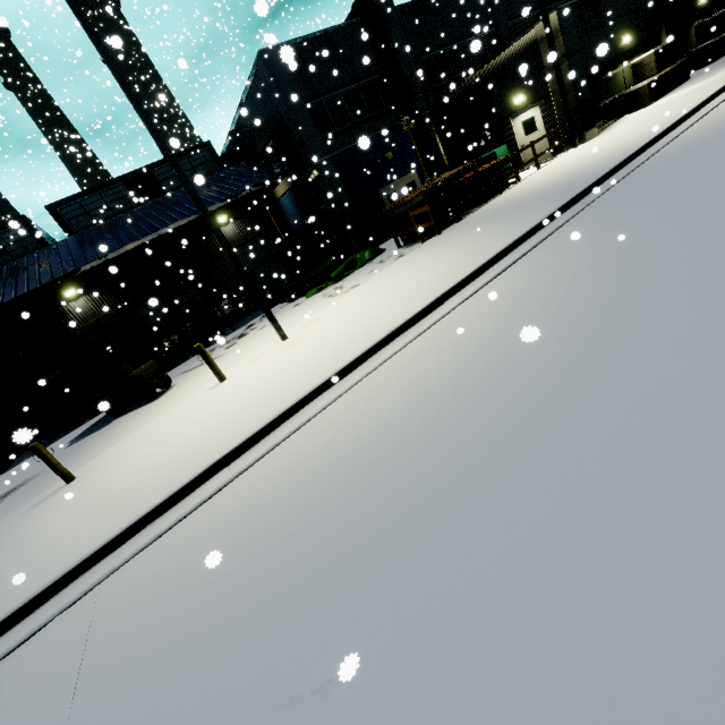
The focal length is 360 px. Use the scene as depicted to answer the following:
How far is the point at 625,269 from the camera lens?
521 centimetres

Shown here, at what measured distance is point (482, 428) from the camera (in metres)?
3.77

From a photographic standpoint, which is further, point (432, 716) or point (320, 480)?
point (320, 480)

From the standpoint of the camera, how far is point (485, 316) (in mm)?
6082

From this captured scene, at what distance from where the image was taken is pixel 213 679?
2795mm

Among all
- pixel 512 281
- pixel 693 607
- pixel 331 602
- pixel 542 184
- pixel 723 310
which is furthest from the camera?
pixel 542 184

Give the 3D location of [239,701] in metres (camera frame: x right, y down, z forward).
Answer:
(-0.87, 2.39, 2.56)

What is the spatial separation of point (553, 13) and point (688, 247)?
15.4m

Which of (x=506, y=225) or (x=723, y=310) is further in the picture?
(x=506, y=225)

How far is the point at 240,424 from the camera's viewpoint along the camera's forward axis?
21.1ft

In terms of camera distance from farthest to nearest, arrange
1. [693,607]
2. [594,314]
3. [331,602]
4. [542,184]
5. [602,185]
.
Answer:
1. [542,184]
2. [602,185]
3. [594,314]
4. [331,602]
5. [693,607]

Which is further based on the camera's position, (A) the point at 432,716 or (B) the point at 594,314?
(B) the point at 594,314

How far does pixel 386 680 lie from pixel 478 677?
57 cm

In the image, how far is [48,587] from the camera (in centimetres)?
476

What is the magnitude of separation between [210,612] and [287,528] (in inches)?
38.0

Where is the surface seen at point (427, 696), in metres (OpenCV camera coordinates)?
(0.37, 1.92, 2.08)

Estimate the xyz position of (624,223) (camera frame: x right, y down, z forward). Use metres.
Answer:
(4.83, -2.56, 6.68)

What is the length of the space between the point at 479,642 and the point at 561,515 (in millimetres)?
1016

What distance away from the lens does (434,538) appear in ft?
9.59

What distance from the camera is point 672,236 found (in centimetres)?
539

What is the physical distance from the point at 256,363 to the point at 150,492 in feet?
15.0

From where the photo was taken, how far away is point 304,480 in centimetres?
450

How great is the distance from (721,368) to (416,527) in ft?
9.41
